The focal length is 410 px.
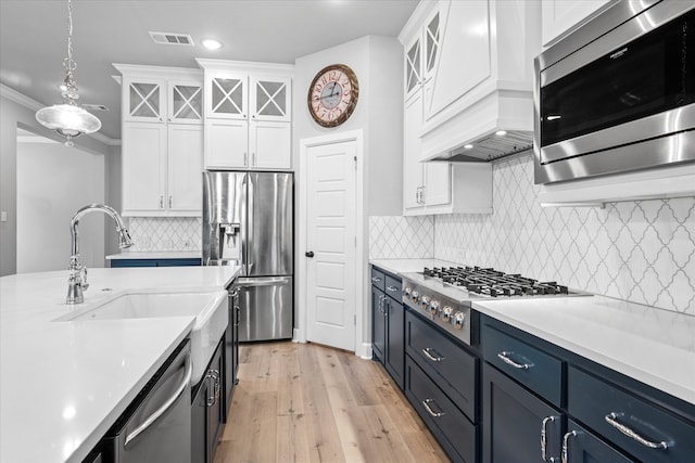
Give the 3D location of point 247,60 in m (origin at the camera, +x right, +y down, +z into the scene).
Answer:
(-1.04, -1.78, 4.25)

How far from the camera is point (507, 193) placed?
2.58 meters

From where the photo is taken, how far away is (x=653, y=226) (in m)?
1.59

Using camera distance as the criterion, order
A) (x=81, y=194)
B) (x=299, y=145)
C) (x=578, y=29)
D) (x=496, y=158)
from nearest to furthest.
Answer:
(x=578, y=29) → (x=496, y=158) → (x=299, y=145) → (x=81, y=194)

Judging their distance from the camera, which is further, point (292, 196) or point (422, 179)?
point (292, 196)

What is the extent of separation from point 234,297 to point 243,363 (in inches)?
48.0

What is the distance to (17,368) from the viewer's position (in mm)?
844

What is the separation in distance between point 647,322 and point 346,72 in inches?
127

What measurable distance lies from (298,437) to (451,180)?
6.05 feet

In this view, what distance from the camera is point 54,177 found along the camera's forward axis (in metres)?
7.31

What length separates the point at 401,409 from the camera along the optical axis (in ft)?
8.78

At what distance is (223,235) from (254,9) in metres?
2.07

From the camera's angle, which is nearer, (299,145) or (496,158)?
(496,158)

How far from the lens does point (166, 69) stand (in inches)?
176

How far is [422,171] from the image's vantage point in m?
3.23

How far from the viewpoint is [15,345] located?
1017mm

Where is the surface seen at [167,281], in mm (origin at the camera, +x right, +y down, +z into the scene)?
(-984, 274, 2240)

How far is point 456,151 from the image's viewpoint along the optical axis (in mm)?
2391

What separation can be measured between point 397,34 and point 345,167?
1271 millimetres

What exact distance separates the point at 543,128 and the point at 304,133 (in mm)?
2892

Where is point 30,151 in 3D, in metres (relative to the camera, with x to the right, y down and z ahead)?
(-5.60, -1.42, 7.24)

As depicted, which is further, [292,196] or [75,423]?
[292,196]

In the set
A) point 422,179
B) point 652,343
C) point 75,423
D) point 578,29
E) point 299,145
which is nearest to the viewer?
point 75,423
